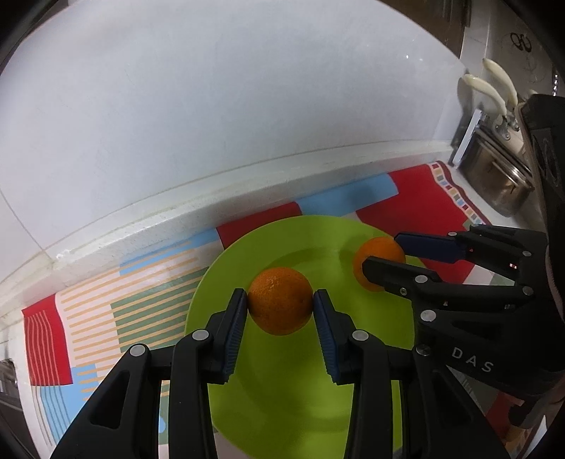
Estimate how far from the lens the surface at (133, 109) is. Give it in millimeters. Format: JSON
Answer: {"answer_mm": 102}
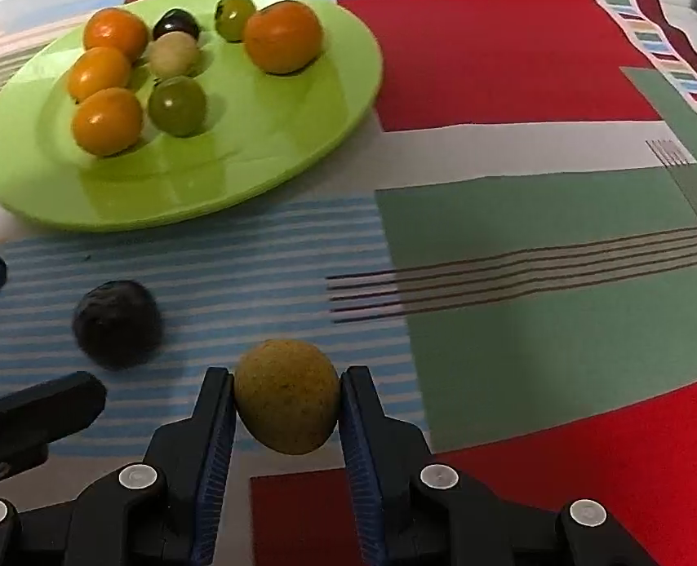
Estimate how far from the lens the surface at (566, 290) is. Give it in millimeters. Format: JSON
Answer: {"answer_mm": 180}
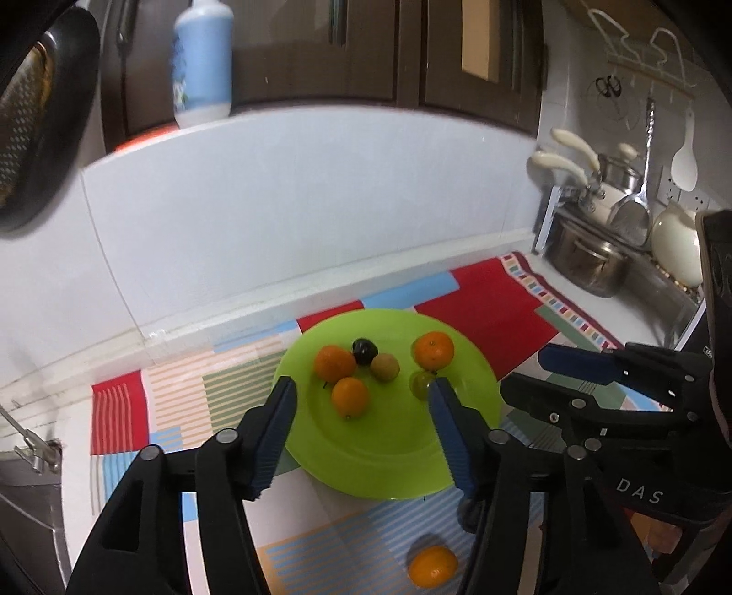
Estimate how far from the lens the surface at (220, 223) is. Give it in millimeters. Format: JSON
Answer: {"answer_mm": 239}
